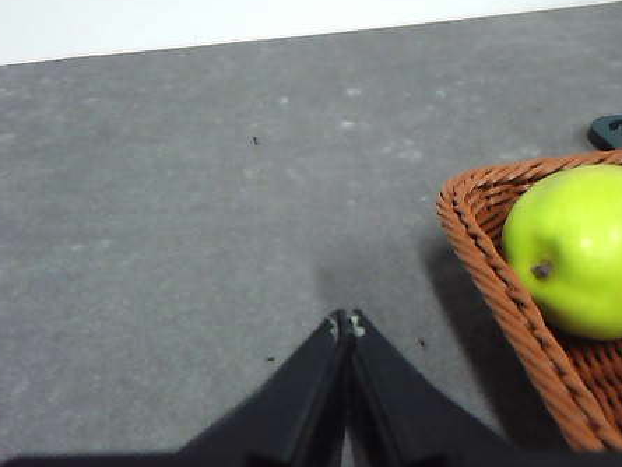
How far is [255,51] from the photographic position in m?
0.72

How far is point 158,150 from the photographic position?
1.693 ft

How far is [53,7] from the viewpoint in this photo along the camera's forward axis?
714 mm

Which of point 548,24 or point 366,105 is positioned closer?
point 366,105

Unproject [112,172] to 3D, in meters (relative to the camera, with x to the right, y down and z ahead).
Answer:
(-0.150, -0.047, 0.490)

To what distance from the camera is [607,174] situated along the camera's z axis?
26.4 centimetres

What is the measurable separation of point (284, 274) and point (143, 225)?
0.11 meters

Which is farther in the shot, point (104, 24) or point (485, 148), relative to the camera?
point (104, 24)

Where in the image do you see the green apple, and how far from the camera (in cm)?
[597, 249], 24.0 cm

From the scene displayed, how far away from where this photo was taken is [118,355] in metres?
0.32

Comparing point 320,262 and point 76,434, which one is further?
point 320,262

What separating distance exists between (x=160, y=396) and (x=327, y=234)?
146 millimetres

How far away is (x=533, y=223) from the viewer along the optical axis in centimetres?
25.8

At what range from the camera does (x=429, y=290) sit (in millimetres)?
341

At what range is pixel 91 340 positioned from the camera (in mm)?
333

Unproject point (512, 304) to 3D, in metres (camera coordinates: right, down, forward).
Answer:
(0.074, 0.026, 0.230)

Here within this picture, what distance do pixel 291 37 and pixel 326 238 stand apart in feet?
1.44

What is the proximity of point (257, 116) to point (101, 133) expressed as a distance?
0.13 metres
